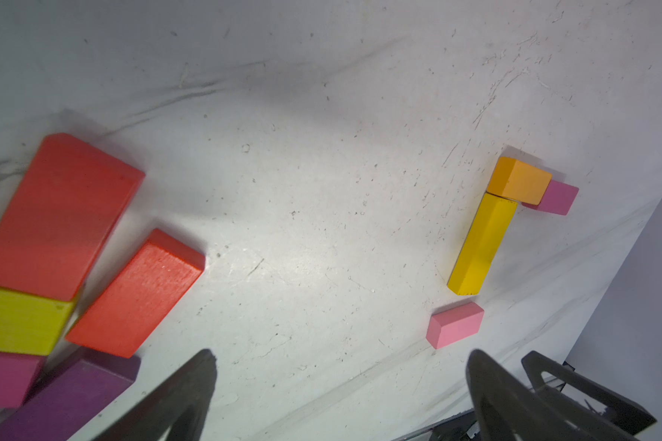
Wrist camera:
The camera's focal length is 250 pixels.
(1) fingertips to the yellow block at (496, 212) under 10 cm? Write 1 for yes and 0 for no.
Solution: 0
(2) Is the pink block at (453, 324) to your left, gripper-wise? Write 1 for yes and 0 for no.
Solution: 0
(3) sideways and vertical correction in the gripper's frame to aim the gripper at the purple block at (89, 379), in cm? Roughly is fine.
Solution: 13 to the left, 3 down
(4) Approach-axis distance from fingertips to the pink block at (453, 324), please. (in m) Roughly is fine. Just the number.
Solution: 0.12
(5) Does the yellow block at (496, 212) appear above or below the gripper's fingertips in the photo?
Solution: above
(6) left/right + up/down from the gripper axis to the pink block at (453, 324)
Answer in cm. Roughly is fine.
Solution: 11 to the right, 11 down
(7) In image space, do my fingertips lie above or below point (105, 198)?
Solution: below
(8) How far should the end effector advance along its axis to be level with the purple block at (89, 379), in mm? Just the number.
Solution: 16
